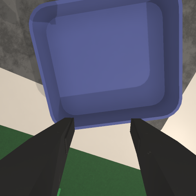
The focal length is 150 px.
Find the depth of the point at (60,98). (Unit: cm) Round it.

approx. 33 cm

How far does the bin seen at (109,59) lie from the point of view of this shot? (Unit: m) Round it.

approx. 0.31 m

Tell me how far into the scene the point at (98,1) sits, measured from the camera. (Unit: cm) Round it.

approx. 24 cm

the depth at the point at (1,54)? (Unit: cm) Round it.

approx. 31 cm

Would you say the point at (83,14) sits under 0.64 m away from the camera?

yes

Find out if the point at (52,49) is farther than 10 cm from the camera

yes

